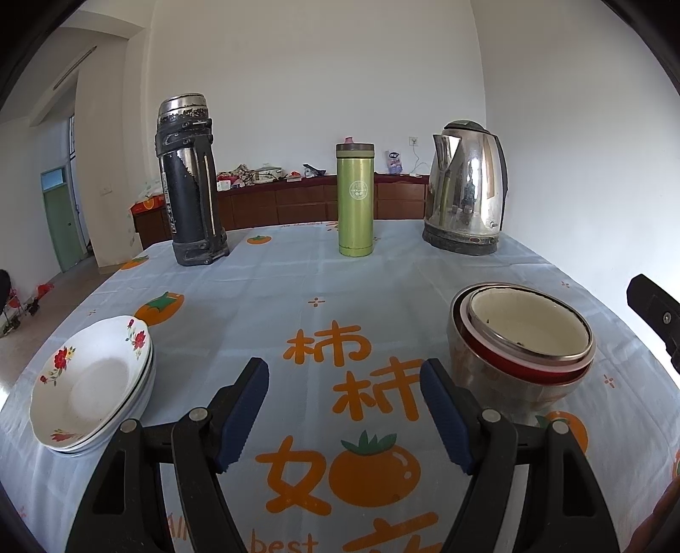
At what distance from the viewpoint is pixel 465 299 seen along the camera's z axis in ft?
0.632

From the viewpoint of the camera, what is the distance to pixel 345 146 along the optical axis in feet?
1.165

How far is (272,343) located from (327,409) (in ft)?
0.320

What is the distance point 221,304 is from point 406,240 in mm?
361

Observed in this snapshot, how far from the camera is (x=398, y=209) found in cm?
205.8

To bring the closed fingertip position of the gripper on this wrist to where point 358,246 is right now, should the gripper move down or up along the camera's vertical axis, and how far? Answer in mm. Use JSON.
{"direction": "up", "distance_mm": 111}

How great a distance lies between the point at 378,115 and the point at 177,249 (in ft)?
7.521

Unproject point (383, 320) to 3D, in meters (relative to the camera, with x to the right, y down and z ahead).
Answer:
(0.043, 0.030, 0.275)

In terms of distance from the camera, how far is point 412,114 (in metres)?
1.970

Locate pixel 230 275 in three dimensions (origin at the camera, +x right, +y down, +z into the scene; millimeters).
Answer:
(-179, -28, 390)

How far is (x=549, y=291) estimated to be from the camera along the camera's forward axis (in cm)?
31.0

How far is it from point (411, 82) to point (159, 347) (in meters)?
2.708

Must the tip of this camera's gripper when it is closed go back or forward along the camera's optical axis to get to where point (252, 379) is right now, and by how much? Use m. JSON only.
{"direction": "back", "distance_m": 0.034}

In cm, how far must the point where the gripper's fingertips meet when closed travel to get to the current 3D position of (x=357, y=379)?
8.5

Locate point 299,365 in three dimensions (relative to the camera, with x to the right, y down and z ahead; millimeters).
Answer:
(-38, 64, 223)

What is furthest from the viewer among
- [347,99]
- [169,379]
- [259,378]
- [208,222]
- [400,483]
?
[347,99]

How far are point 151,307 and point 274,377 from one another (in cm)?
25.5

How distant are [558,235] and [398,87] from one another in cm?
187.9

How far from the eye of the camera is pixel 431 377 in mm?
103

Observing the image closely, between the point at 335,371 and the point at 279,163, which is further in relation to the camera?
the point at 279,163

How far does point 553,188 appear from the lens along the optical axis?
4.281ft

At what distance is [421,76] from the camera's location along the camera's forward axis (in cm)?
176.3

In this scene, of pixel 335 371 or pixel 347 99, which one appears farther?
pixel 347 99

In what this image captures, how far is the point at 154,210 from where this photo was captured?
194.3 centimetres

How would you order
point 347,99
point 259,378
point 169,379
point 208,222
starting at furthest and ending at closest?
point 347,99
point 208,222
point 169,379
point 259,378

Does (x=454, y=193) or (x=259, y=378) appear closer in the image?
(x=259, y=378)

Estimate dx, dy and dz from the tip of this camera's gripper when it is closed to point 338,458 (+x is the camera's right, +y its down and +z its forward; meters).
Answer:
(-0.003, 0.072, 0.015)
